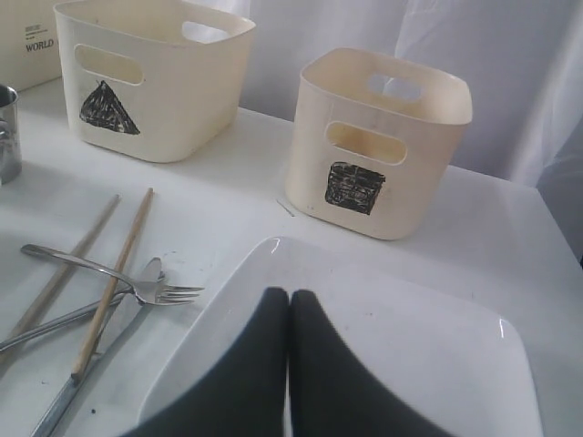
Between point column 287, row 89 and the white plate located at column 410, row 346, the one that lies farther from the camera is point column 287, row 89.
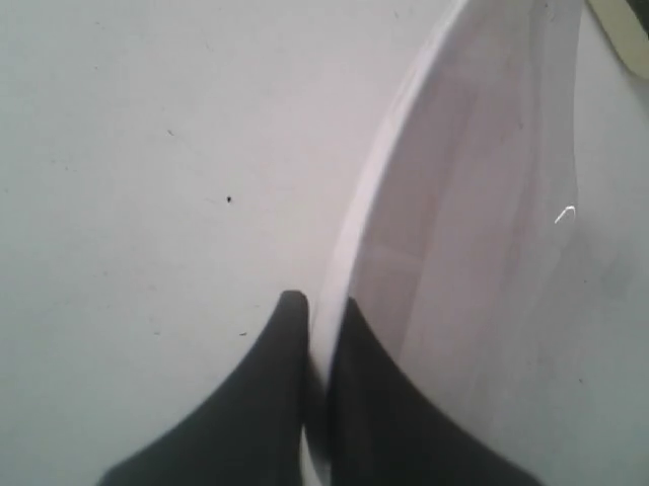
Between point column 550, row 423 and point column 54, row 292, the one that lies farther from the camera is point column 550, row 423.
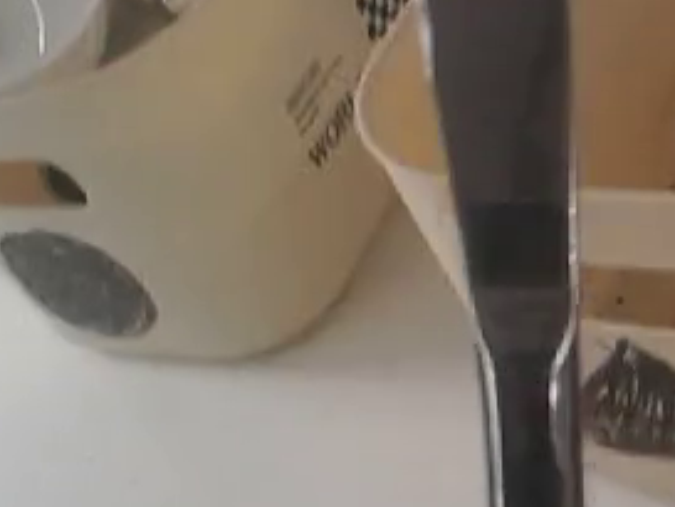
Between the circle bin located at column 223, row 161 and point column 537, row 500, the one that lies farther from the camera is the circle bin located at column 223, row 161.
